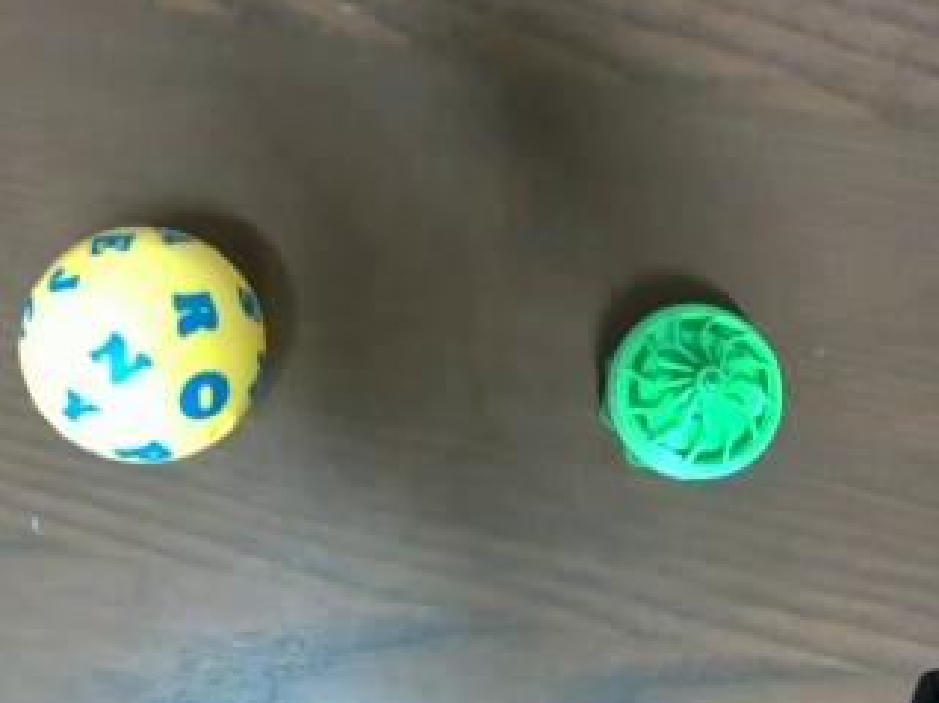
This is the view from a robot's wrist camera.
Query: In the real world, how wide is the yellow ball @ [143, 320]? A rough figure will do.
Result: 6 centimetres
